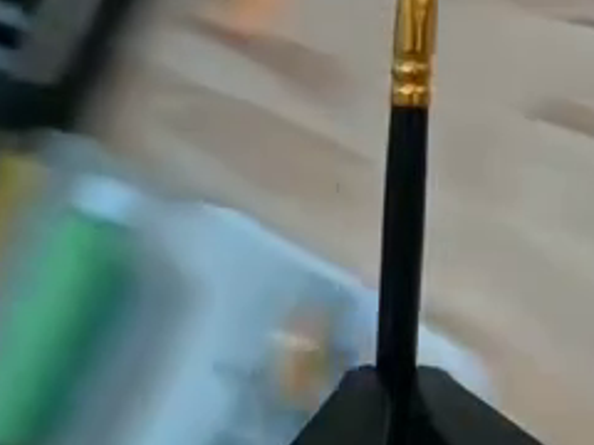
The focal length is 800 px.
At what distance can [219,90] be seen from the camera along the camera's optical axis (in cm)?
54.3

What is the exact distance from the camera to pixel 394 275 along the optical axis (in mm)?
104

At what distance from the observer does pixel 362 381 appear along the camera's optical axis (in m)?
0.10

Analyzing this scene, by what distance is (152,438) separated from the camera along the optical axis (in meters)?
0.42

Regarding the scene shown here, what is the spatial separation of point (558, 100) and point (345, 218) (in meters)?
0.12

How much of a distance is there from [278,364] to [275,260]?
0.168ft

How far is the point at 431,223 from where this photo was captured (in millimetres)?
372

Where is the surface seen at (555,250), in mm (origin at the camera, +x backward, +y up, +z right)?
(-320, -12, 105)

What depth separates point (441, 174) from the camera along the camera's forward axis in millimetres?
379

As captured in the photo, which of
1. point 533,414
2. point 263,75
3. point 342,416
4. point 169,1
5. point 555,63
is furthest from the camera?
point 169,1

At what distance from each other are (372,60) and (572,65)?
0.12 metres

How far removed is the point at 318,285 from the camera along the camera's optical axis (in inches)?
15.02

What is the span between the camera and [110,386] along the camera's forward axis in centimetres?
42.4

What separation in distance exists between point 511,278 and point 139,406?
0.21 meters

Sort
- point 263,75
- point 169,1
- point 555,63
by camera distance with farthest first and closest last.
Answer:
point 169,1
point 263,75
point 555,63

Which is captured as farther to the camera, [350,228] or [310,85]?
[310,85]

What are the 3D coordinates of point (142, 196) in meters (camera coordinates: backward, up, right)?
(-0.440, 0.013, -0.083)

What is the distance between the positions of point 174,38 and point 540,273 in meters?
0.38

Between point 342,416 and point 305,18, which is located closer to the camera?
point 342,416

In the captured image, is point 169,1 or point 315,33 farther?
point 169,1

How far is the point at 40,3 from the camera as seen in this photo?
0.65 m

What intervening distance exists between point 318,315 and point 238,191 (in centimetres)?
13.4

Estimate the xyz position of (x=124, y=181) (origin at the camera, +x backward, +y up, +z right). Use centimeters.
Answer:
(-44.8, 2.2, -9.3)
